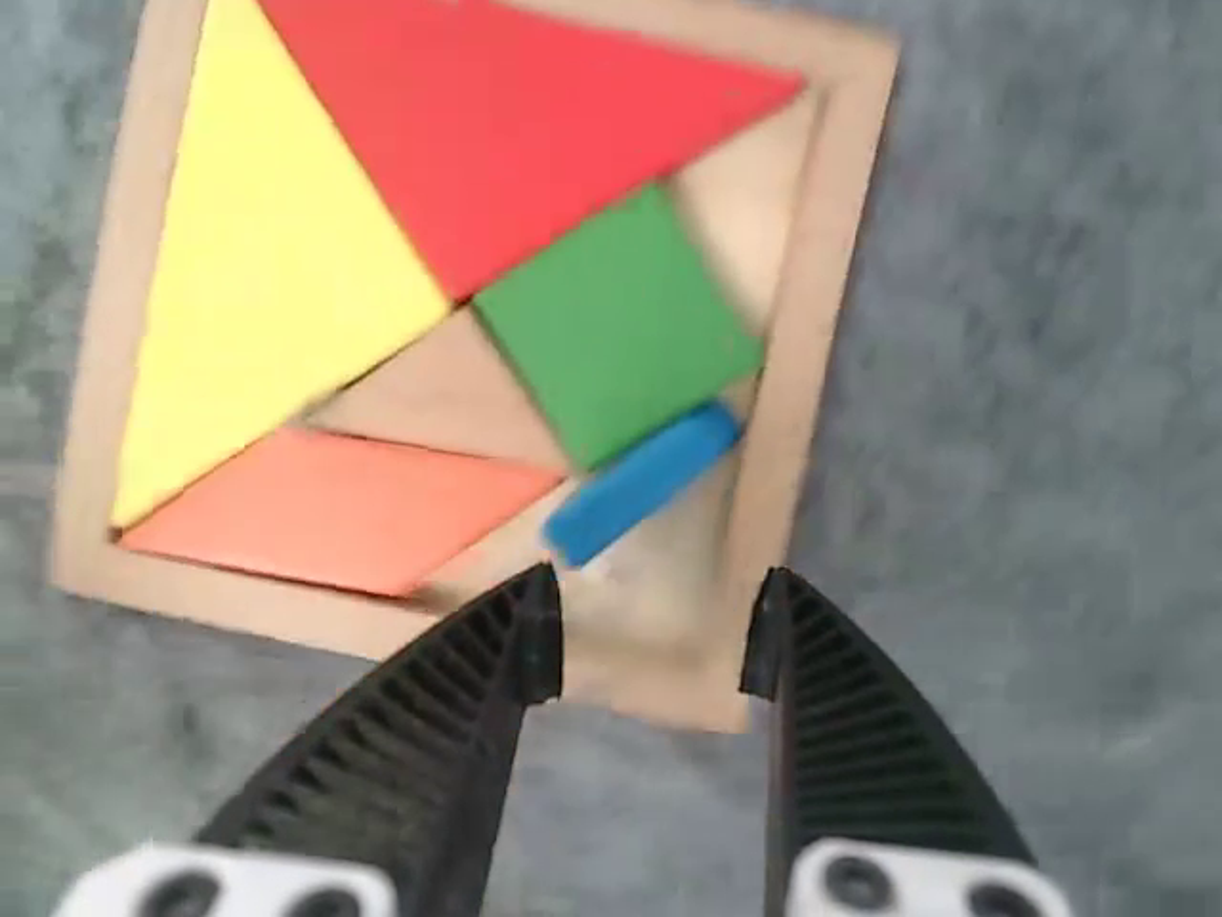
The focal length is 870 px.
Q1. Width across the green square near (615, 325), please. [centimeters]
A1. 4.0

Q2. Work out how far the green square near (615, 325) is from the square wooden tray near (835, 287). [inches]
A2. 1.5

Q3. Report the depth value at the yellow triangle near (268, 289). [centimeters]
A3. 15.8

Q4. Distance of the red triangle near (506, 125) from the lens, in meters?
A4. 0.155

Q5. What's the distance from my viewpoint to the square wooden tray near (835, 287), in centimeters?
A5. 15.3

